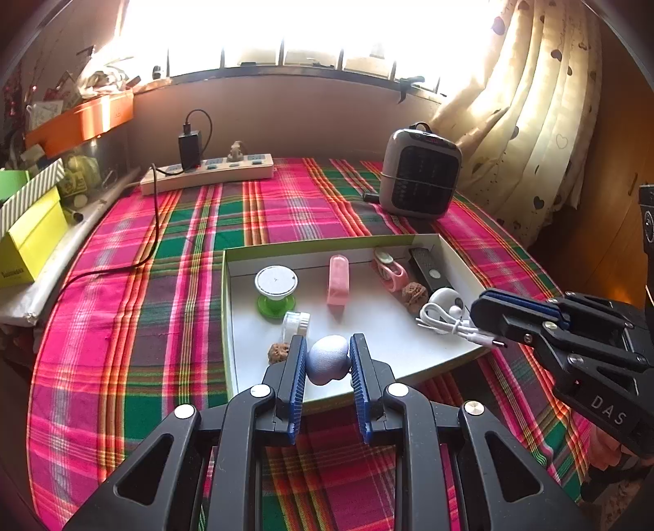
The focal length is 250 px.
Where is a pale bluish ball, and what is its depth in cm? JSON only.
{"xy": [328, 358], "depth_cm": 10.4}
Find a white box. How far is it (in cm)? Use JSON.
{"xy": [458, 264], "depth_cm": 24.9}
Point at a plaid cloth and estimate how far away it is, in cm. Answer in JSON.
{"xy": [135, 327], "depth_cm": 17.9}
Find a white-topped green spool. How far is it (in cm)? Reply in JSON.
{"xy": [276, 291], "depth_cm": 18.9}
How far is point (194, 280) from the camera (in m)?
0.23
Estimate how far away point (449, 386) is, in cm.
18.0
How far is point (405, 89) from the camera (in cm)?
48.2
